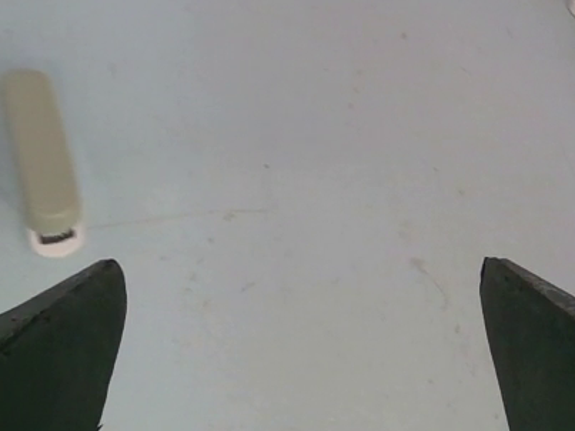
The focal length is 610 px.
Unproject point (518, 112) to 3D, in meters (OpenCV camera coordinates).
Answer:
(0.191, -0.086, 0.498)

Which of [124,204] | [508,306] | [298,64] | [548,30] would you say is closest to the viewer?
[508,306]

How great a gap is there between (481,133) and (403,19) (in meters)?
0.11

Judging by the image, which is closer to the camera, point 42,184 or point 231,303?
point 42,184

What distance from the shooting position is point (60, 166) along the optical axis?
1.099 feet

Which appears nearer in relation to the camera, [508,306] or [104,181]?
[508,306]

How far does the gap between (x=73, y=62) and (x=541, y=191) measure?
1.186 ft

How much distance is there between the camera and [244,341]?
1.263 ft

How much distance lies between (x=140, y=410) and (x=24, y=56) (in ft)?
0.78

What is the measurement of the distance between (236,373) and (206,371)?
18 millimetres

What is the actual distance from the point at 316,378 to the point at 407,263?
104 millimetres

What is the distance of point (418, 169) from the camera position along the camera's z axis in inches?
17.96

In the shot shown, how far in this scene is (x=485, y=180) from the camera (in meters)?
0.47

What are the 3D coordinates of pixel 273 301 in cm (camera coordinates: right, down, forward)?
(-0.9, 5.5, 39.7)

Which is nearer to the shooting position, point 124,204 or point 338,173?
point 124,204

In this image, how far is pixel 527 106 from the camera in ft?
1.65

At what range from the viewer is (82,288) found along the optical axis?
0.407ft

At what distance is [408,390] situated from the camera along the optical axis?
403mm

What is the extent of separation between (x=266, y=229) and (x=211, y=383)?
10.4 cm

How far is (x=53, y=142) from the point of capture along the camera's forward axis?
34.0 centimetres

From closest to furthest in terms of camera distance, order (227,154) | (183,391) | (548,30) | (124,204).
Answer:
(183,391)
(124,204)
(227,154)
(548,30)

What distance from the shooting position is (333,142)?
17.49 inches

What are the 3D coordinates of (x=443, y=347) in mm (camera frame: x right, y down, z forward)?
(107, 90, 419)
